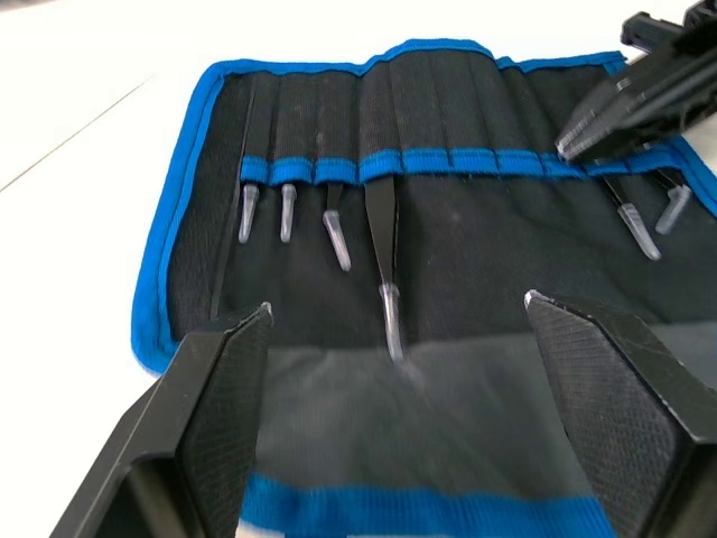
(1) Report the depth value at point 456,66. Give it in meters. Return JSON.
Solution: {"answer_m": 0.213}
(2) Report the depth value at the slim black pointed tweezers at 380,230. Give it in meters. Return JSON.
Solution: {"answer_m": 0.161}
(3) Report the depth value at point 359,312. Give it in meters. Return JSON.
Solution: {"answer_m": 0.145}
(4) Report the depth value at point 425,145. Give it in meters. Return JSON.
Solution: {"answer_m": 0.181}
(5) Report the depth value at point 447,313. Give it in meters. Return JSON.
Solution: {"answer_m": 0.142}
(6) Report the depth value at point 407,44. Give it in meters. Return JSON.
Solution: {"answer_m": 0.225}
